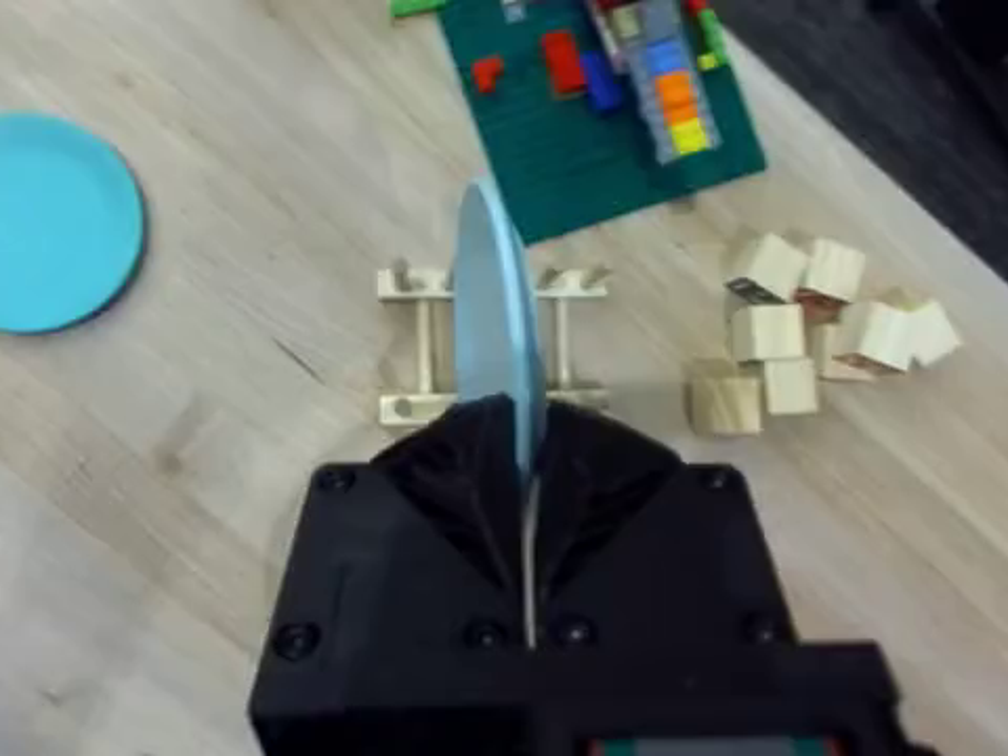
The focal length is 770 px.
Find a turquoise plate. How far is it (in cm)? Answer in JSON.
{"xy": [22, 221], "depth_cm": 39.9}
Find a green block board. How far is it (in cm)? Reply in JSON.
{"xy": [599, 124], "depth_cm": 44.8}
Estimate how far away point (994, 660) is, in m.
0.47
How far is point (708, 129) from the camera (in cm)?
38.8
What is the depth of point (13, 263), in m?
0.40
